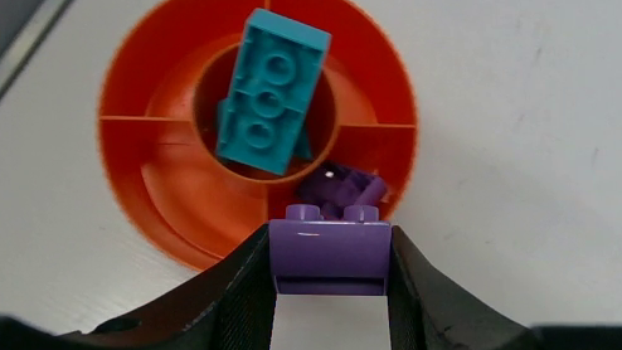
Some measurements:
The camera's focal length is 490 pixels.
> Does the teal brick seen at (273,92) have a width above 0.02 m? Write 1 for yes and 0 for no.
1
> From what you can see on screen, is the teal brick seen at (273,92) up or down from the purple brick seen at (341,185)?
Up
